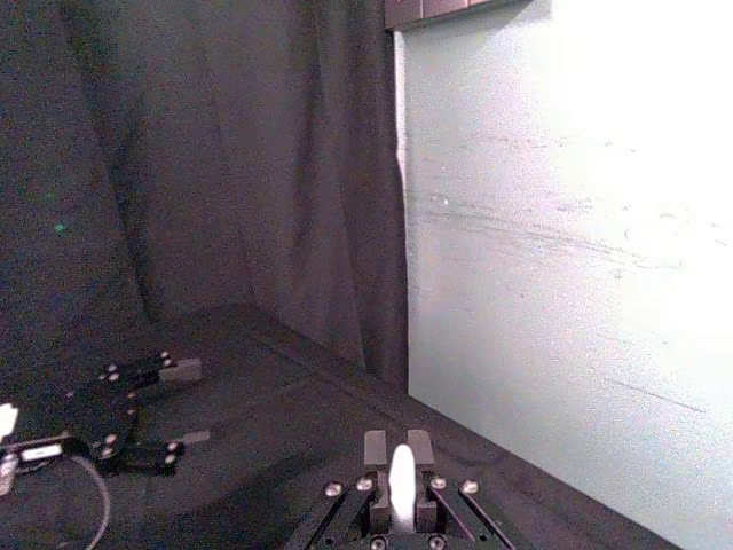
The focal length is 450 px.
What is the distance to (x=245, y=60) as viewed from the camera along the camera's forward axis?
745mm

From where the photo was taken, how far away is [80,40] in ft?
2.068

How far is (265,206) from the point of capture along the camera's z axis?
2.770ft

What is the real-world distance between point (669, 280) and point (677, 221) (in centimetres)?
7.7

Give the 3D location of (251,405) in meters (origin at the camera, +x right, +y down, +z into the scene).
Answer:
(-0.141, 0.159, 0.554)

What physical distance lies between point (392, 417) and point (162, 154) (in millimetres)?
561

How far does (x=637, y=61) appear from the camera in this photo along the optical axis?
0.552 meters

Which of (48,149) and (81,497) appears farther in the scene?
(48,149)

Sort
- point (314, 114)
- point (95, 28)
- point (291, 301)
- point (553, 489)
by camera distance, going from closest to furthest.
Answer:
point (553, 489), point (95, 28), point (314, 114), point (291, 301)

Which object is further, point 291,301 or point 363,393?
point 291,301

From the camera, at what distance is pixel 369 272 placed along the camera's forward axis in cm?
91.0

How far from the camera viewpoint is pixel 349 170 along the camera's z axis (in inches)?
33.80

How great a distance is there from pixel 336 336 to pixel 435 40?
59.1 cm

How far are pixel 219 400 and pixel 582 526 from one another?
41.7cm

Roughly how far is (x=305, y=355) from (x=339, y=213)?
0.329 m

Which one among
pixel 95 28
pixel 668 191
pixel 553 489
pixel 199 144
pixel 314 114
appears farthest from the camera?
pixel 314 114

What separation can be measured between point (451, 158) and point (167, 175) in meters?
0.487

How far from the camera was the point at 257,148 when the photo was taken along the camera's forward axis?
0.801 metres

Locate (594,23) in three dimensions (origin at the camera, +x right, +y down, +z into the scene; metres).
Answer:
(0.295, -0.325, 0.576)

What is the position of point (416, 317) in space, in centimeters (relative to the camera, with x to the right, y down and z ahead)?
(10.7, 9.0, 96.0)

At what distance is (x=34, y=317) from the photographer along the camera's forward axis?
69.6cm

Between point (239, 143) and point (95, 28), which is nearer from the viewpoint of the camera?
point (95, 28)

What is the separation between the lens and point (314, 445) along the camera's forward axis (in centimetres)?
48.0
